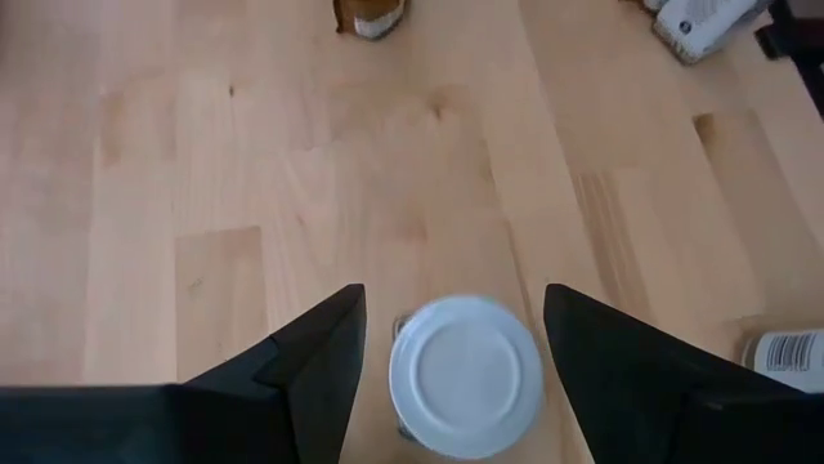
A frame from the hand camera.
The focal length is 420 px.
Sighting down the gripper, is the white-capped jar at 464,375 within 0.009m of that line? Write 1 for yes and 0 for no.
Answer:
0
